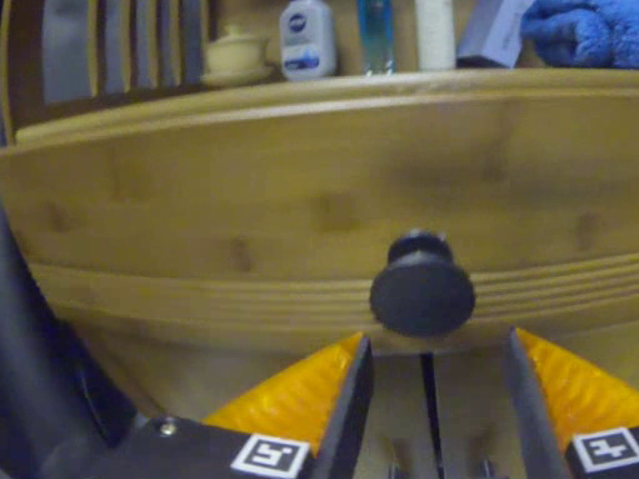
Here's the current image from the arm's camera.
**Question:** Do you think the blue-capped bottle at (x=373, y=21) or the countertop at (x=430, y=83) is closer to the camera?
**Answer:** the countertop

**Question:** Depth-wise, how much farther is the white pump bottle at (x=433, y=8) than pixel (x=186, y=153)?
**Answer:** 0.200 m

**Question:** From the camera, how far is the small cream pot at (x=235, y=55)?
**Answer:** 0.409 m

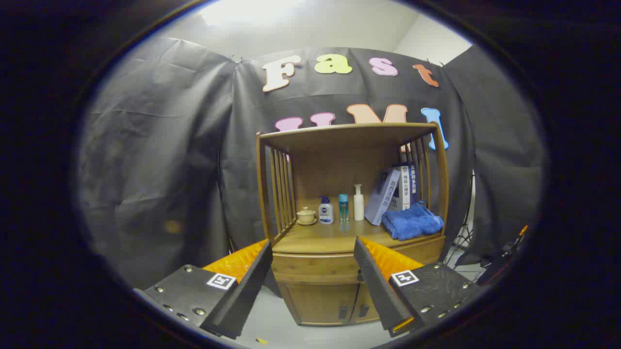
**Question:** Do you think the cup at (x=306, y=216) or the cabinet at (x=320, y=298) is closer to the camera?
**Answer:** the cabinet

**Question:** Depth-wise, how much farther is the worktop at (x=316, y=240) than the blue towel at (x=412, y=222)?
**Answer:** 0.089 m

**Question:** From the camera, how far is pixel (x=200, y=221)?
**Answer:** 0.577 m

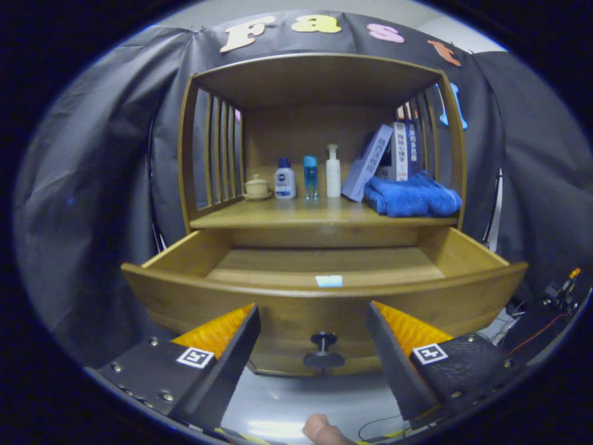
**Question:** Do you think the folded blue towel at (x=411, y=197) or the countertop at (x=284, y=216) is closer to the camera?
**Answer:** the folded blue towel

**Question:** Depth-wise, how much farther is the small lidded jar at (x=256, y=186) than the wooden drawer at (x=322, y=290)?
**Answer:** 0.433 m

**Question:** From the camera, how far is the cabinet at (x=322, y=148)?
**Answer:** 0.632 m

